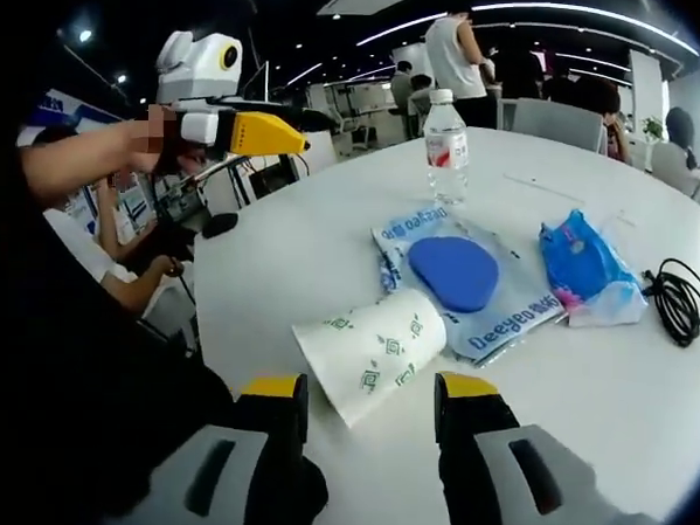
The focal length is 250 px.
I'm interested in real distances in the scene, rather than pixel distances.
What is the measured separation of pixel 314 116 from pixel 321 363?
0.251m

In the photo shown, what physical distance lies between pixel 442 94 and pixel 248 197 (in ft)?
5.490

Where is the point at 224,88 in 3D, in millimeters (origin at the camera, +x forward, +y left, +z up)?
(170, 123, 166)

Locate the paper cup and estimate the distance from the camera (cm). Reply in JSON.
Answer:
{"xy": [372, 346], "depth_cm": 13.7}

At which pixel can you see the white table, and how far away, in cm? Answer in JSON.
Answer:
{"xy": [321, 236], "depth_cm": 36.8}

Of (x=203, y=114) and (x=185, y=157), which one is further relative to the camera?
(x=185, y=157)

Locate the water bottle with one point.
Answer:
(446, 146)

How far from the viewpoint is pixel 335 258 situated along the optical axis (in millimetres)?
312

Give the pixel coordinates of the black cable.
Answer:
[680,302]

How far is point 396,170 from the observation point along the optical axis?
0.561 metres

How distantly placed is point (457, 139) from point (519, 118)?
101.5cm

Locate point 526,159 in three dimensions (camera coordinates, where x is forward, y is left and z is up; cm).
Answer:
(50.1, -47.5, 28.4)

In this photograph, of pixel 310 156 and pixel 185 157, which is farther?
pixel 310 156

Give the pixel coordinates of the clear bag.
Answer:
(499, 313)

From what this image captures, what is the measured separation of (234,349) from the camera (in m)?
0.226

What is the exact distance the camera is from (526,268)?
0.703 feet

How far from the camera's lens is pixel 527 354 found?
0.484ft

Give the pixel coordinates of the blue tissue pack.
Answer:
[586,266]

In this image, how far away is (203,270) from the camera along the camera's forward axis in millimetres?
378

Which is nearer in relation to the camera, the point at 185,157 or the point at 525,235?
the point at 185,157

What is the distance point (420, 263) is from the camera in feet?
0.839

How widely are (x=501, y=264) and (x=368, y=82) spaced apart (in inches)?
235.43

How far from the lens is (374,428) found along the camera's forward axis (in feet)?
0.460
